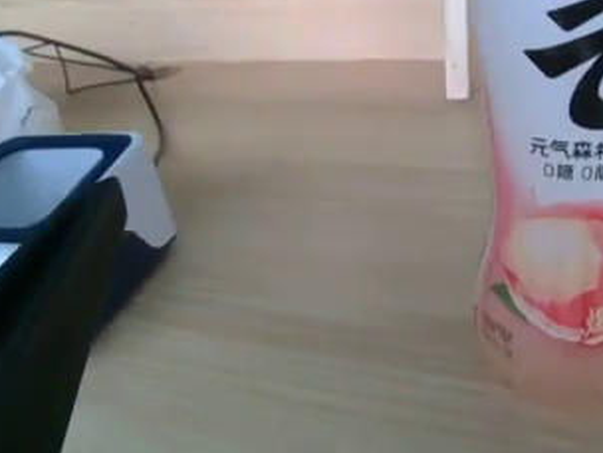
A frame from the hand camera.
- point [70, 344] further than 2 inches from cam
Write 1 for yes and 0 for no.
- 1
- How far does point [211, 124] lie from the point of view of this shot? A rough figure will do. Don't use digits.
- Twenty-one inches.
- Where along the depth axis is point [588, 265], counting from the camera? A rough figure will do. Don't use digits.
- Eight inches.
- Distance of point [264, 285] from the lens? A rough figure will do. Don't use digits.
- Thirteen inches.
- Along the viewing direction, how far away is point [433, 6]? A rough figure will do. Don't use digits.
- Twenty-two inches.
